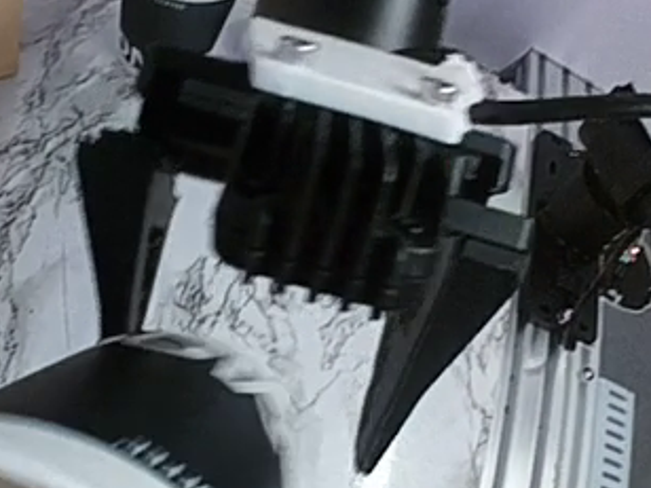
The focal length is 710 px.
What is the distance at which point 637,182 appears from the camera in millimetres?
446

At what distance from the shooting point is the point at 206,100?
0.580 feet

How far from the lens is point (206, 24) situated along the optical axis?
0.444 m

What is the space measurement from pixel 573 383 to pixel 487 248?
14.13 inches

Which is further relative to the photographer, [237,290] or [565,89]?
[565,89]

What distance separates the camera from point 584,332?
51.4 centimetres

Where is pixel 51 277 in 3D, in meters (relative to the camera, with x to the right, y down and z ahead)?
(-0.159, 0.019, 0.393)

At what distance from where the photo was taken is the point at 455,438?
0.435 m

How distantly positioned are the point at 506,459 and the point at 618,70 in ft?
1.464

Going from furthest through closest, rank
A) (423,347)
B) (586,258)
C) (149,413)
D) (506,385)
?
1. (586,258)
2. (506,385)
3. (423,347)
4. (149,413)

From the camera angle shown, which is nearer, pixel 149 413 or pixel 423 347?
pixel 149 413

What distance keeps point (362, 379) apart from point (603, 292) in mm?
235

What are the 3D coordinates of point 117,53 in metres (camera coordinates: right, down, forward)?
(-0.151, -0.140, 0.495)

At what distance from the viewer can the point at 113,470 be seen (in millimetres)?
84

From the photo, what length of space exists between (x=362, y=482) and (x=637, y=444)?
0.233 m

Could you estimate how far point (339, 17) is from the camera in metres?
0.185

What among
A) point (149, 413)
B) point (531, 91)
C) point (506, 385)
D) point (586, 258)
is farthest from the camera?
point (531, 91)

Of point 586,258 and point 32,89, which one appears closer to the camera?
point 32,89

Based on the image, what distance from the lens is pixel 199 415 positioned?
11.7cm

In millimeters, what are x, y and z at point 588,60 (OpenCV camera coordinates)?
(274, -190, 692)

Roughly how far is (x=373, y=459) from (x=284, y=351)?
21.8 cm

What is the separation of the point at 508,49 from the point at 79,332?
0.527 m

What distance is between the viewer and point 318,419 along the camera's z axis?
1.343 feet
